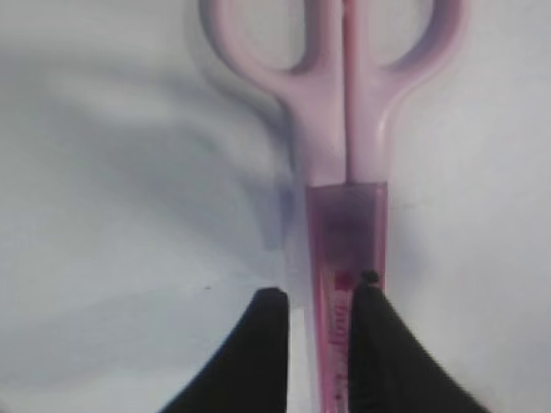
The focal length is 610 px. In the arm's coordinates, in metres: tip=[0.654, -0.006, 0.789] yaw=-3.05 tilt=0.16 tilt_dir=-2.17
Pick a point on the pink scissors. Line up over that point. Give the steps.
Pink scissors: at (342, 96)
Where the gripper would land: (311, 291)
Offset right in the picture ≈ 0.007 m
Offset up in the picture ≈ 0.044 m
Picture right, in the arm's axes = (cos(yaw), sin(yaw)) = (cos(-3.05), sin(-3.05)) = (-0.996, -0.091)
Picture up, in the arm's axes = (-sin(yaw), cos(yaw)) = (0.091, -0.996)
Move = offset right × picture right + offset up × picture up = 0.007 × (-0.996, -0.091) + 0.044 × (0.091, -0.996) = (-0.003, -0.044) m
Goal = tip + move = (0.654, -0.006) + (-0.003, -0.044) = (0.651, -0.050) m
Length of the move = √((-0.003)² + (-0.044)²) = 0.044 m
Lined up before the move (within 0.02 m)? 0.044 ≥ 0.02, so no
